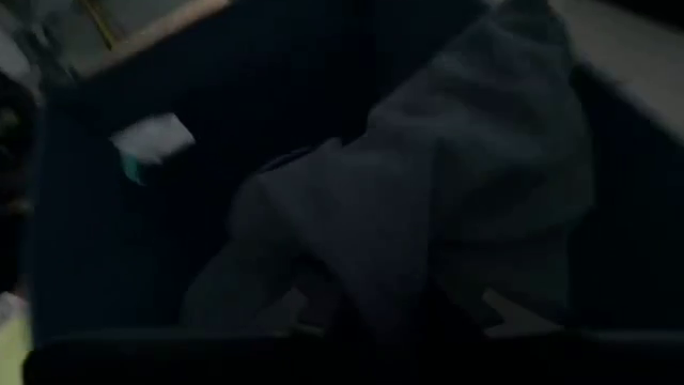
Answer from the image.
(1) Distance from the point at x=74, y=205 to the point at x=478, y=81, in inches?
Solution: 8.4
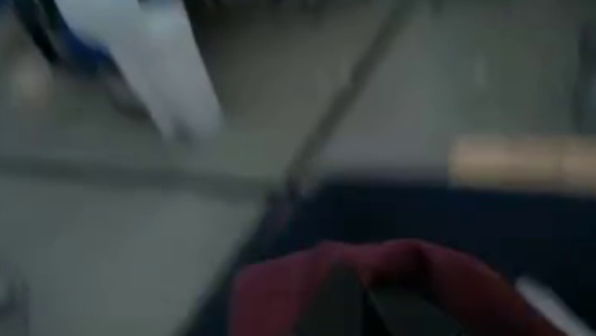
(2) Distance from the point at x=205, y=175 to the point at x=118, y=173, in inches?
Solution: 21.5
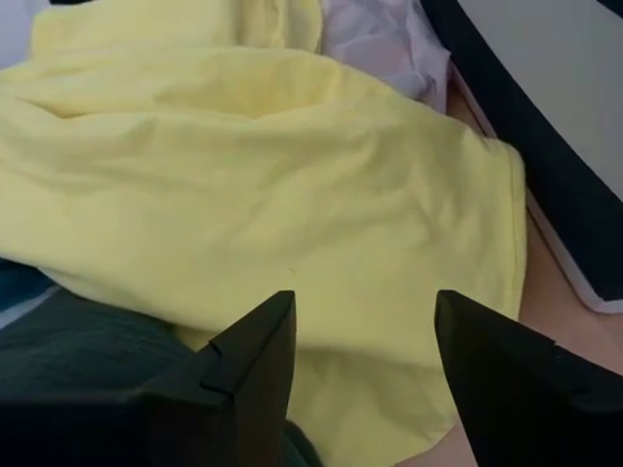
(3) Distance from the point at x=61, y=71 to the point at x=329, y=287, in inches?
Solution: 8.5
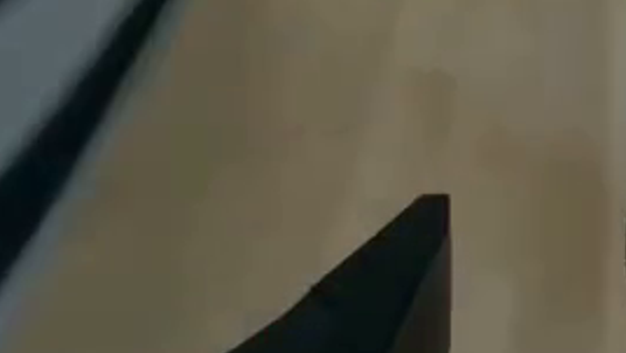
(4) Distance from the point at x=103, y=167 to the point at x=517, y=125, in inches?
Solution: 8.2
